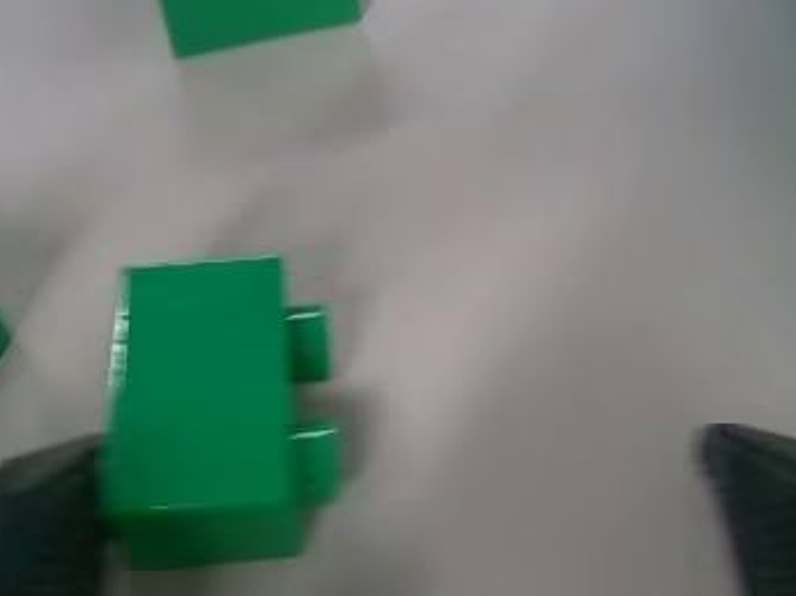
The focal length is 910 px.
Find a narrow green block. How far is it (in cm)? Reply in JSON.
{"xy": [212, 465], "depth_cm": 9.3}
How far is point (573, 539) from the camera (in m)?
0.102
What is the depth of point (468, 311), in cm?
11.9
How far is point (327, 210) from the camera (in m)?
0.131
